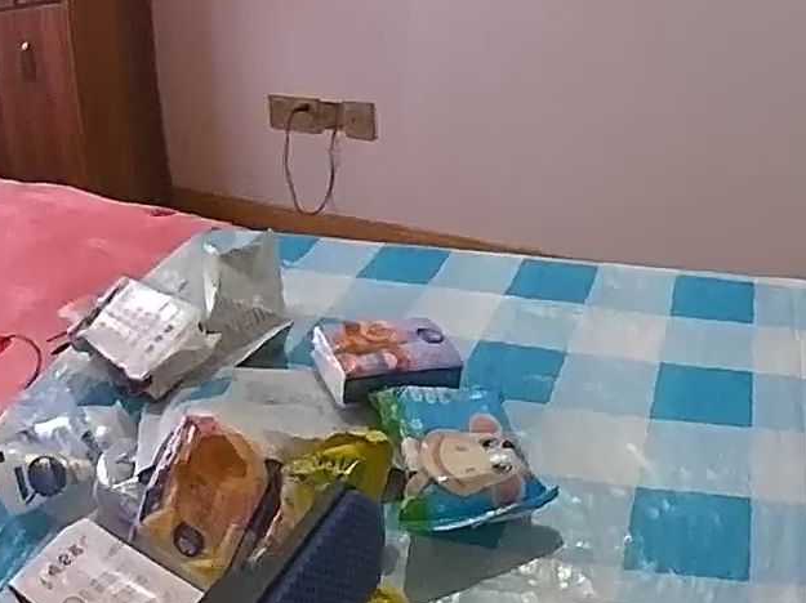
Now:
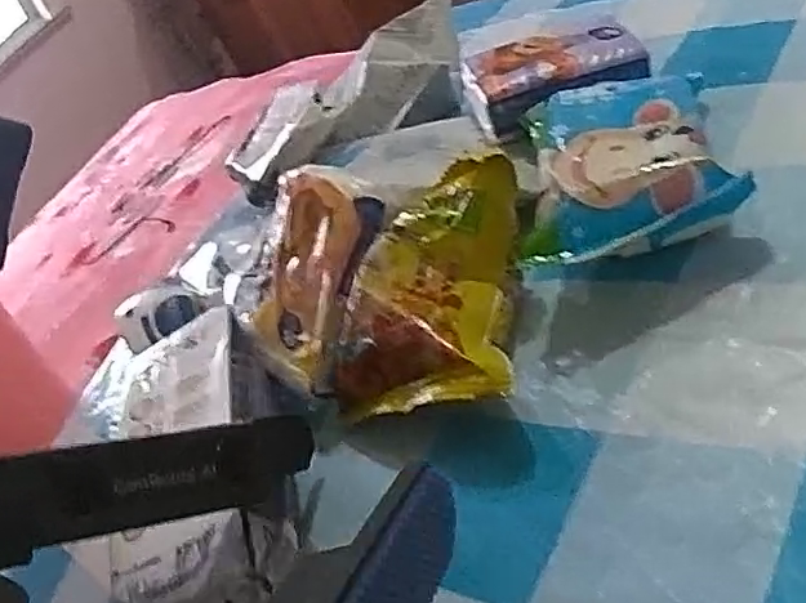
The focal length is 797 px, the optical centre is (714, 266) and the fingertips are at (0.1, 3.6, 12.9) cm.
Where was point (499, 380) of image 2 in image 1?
out of view
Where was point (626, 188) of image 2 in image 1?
[475, 484]
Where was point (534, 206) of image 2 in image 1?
[404, 481]
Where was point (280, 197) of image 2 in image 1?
[165, 414]
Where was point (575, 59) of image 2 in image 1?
[412, 356]
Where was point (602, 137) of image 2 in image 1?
[449, 436]
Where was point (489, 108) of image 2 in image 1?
[345, 382]
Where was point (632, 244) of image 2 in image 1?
[476, 522]
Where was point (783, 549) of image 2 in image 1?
out of view
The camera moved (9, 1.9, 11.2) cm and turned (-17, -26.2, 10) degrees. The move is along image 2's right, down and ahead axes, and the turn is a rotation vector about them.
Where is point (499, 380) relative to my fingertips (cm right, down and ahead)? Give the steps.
Match in image 1: out of view, so can't triangulate
Estimated depth ≈ 20.8 cm
Right of the camera ≈ -5.8 cm
Down from the camera ≈ 3.1 cm
From the fingertips = (right, down, depth) - fingertips = (-5.8, 3.1, 20.8) - (0.1, 3.6, 12.9) = (-5.9, -0.5, 7.9) cm
Between the fingers? no
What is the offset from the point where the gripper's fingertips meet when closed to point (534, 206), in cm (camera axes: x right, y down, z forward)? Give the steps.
Match in image 1: (404, 481)
Lens distortion: too large to triangulate
Estimated depth ≈ 26.9 cm
Right of the camera = (x - centre x) · depth / focal length = (534 - 714) · 26.9 / 797 = -6.1 cm
Down from the camera = (y - centre y) · depth / focal length = (206 - 266) · 26.9 / 797 = -2.0 cm
From the fingertips = (right, down, depth) - fingertips = (-6.1, -2.0, 26.9) - (0.1, 3.6, 12.9) = (-6.2, -5.6, 14.0) cm
Between the fingers? no
